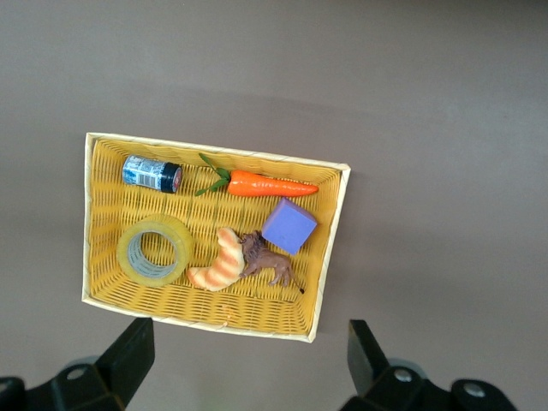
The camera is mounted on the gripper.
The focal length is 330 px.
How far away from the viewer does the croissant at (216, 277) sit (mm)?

549 mm.

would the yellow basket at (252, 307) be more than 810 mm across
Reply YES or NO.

NO.

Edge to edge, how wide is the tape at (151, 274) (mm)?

Probably around 121 mm.

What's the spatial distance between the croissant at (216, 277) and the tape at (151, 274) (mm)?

It's about 107 mm.

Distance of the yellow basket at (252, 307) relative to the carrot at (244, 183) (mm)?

I get 216 mm.

